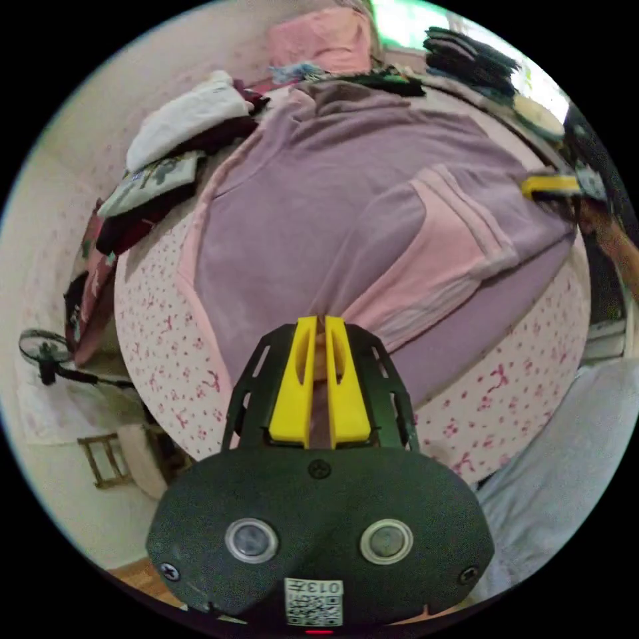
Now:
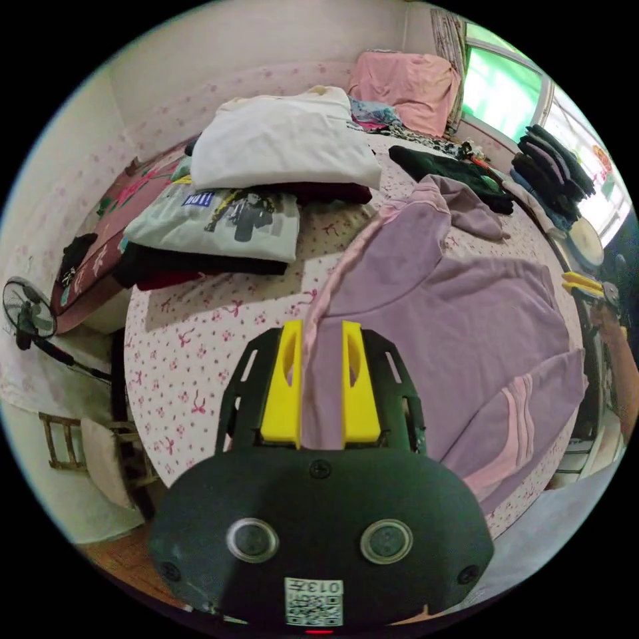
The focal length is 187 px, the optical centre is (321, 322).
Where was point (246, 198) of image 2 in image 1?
[161, 163]
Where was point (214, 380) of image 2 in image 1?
[158, 277]
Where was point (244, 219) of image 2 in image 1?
[160, 173]
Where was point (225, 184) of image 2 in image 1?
[147, 162]
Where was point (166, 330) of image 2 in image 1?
[135, 271]
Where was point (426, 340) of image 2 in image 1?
[300, 179]
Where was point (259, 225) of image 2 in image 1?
[169, 171]
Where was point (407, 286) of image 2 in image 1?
[276, 155]
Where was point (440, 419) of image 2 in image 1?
[327, 228]
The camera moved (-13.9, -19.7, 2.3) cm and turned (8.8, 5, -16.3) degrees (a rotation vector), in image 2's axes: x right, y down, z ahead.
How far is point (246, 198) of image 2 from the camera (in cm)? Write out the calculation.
Same point in image 1: (161, 163)
Lens distortion: too large to triangulate
Depth by eye ~ 20.2 cm
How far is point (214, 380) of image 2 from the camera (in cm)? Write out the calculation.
Same point in image 1: (158, 277)
Lens distortion: too large to triangulate
Depth by eye ~ 21.5 cm
